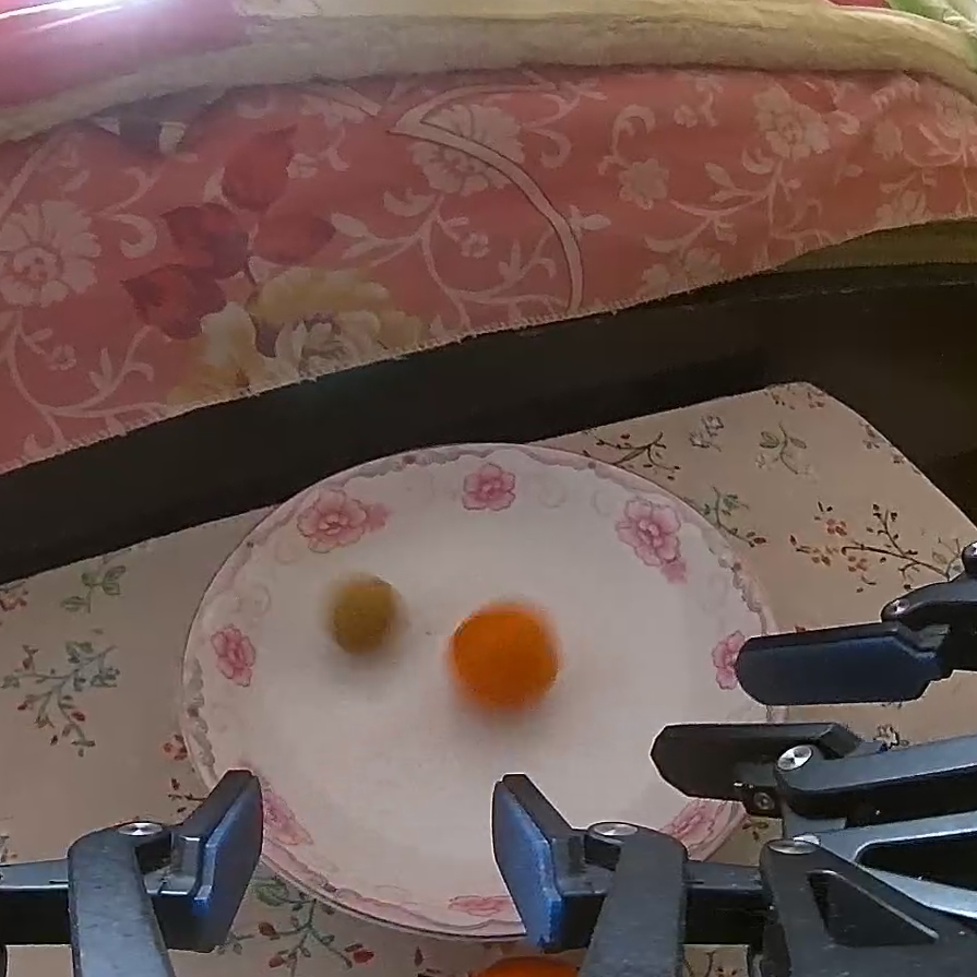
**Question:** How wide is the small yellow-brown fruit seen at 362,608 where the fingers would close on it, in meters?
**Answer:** Probably around 0.023 m.

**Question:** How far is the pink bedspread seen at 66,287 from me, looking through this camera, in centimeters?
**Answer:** Around 26.4 cm.

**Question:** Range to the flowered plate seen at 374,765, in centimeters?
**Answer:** 24.2 cm or so.

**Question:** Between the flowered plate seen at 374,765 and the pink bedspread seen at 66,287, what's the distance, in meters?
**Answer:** approx 0.199 m

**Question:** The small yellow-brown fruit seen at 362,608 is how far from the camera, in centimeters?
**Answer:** 26.8 cm from the camera.

